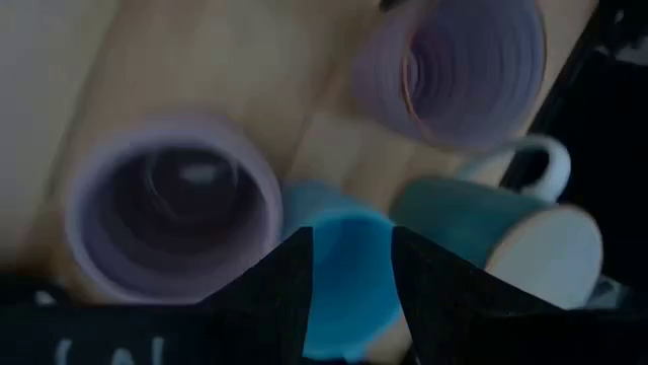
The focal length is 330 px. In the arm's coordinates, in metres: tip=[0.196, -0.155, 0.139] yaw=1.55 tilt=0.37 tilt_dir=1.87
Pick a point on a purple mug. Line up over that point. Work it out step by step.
Purple mug: pixel (174, 212)
Going straight down, the gripper lands at: (270, 168)
Offset right in the image ≈ -0.069 m
Offset up in the image ≈ -0.027 m
Image right, in the arm's axes = (cos(yaw), sin(yaw)) = (cos(1.55), sin(1.55)) = (0.021, 1.000)
Image up, in the arm's axes = (-sin(yaw), cos(yaw)) = (-1.000, 0.021)
Move = offset right × image right + offset up × image up = -0.069 × (0.021, 1.000) + (-0.027) × (-1.000, 0.021) = (0.026, -0.070) m
Goal = tip + move = (0.196, -0.155) + (0.026, -0.070) = (0.222, -0.225) m
Distance to move = √(0.026² + (-0.070)²) = 0.075 m
Lined up before the move (within 0.02 m)? 0.075 ≥ 0.02, so no
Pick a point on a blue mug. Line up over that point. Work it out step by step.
Blue mug: pixel (354, 302)
Going straight down, the gripper lands at: (270, 168)
Offset right in the image ≈ 0.038 m
Offset up in the image ≈ -0.079 m
Image right, in the arm's axes = (cos(yaw), sin(yaw)) = (cos(1.55), sin(1.55)) = (0.021, 1.000)
Image up, in the arm's axes = (-sin(yaw), cos(yaw)) = (-1.000, 0.021)
Move = offset right × image right + offset up × image up = 0.038 × (0.021, 1.000) + (-0.079) × (-1.000, 0.021) = (0.080, 0.036) m
Goal = tip + move = (0.196, -0.155) + (0.080, 0.036) = (0.276, -0.119) m
Distance to move = √(0.080² + 0.036²) = 0.088 m
Lined up before the move (within 0.02 m)? 0.088 ≥ 0.02, so no
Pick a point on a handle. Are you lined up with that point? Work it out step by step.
Handle: pixel (545, 189)
Going straight down, the gripper lands at: (270, 168)
Offset right in the image ≈ 0.150 m
Offset up in the image ≈ -0.005 m
Image right, in the arm's axes = (cos(yaw), sin(yaw)) = (cos(1.55), sin(1.55)) = (0.021, 1.000)
Image up, in the arm's axes = (-sin(yaw), cos(yaw)) = (-1.000, 0.021)
Move = offset right × image right + offset up × image up = 0.150 × (0.021, 1.000) + (-0.005) × (-1.000, 0.021) = (0.008, 0.150) m
Goal = tip + move = (0.196, -0.155) + (0.008, 0.150) = (0.204, -0.005) m
Distance to move = √(0.008² + 0.150²) = 0.150 m
Lined up (within 0.02 m)? 0.150 ≥ 0.02, so no
